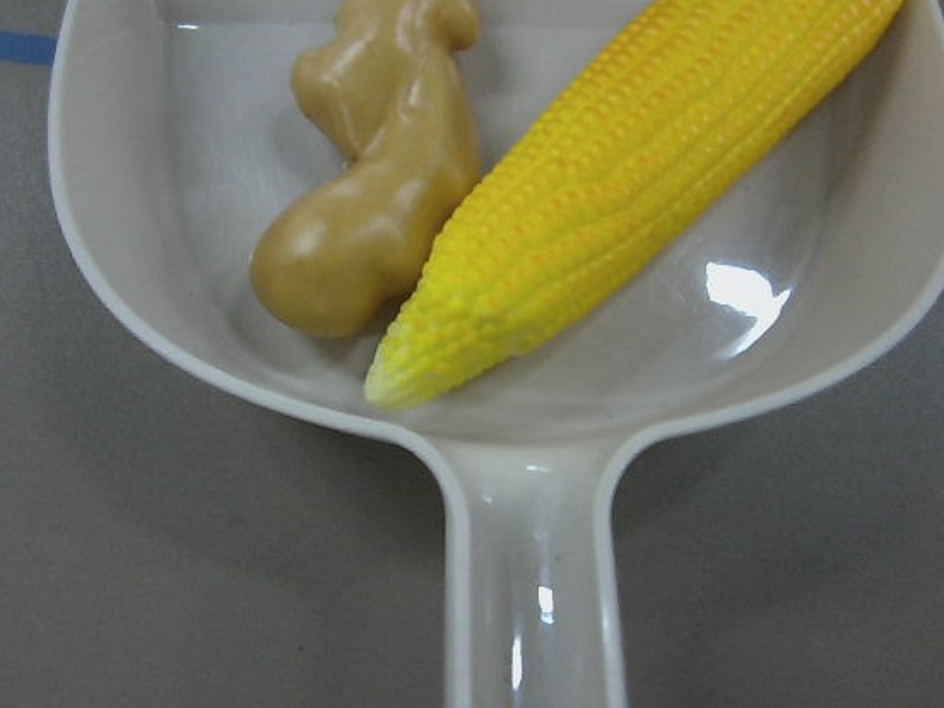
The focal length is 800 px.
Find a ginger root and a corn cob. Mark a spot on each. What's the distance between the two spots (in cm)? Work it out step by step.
Ginger root: at (373, 173), depth ~ 19.4 cm
Corn cob: at (659, 156), depth ~ 19.3 cm
Difference in the image plane ~ 6.9 cm
Depth difference = 19.4 - 19.3 = 0.1 cm
Straight-line distance = sqrt(difference in the image plane**2 + depth difference**2) = sqrt(6.9**2 + 0.1**2) = 6.9 cm
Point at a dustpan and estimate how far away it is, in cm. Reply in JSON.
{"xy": [534, 619], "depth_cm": 14.7}
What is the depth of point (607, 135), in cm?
19.2
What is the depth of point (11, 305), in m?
0.22
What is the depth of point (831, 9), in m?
0.20
